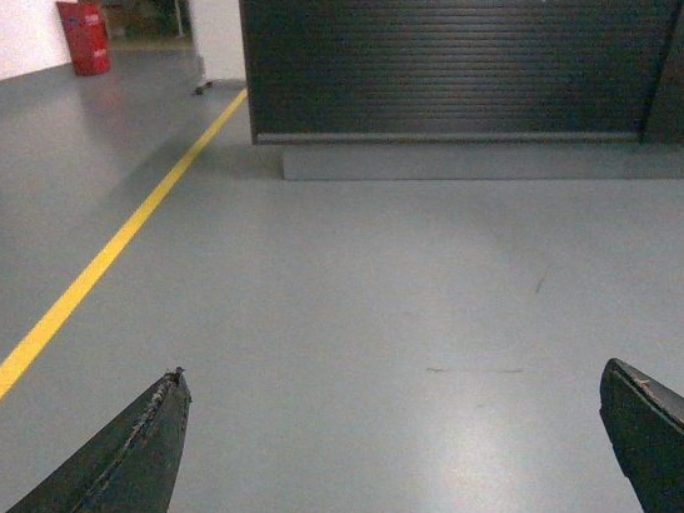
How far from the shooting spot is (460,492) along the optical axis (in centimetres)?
72.2

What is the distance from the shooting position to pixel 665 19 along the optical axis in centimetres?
161.3

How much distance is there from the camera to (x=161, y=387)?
3.54 inches

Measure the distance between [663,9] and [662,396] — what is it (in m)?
1.956

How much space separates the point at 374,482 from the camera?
0.739m

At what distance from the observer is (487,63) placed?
1.711 meters

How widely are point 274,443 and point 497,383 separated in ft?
1.340

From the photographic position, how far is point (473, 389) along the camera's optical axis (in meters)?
0.888

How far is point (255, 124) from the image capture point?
1874 millimetres

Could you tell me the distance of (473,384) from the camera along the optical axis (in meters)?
0.901

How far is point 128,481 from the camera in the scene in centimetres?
7.5

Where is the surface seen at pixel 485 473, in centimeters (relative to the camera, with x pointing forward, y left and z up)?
(74.7, -21.7, -32.9)

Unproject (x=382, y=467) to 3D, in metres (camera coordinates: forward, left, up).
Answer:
(0.762, -0.061, -0.326)

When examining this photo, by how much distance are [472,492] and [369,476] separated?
15.2cm

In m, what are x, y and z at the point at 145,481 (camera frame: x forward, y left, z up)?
(0.080, 0.032, -0.037)

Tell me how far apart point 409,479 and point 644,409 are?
0.732 m
